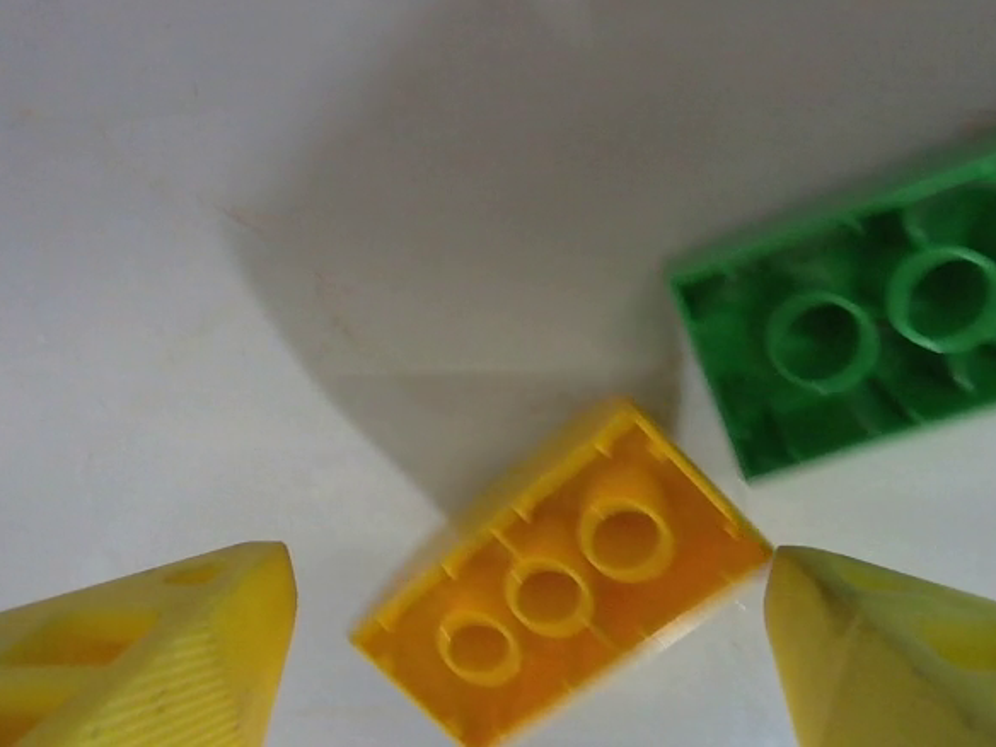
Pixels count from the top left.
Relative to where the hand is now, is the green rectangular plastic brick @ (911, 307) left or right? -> right
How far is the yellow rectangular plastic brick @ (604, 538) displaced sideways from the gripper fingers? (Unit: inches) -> right 0.4in
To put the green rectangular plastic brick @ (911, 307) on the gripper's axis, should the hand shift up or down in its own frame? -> up
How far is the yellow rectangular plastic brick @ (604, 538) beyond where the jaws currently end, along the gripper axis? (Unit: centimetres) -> 0.9cm
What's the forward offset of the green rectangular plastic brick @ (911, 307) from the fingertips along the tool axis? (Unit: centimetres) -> 1.1cm
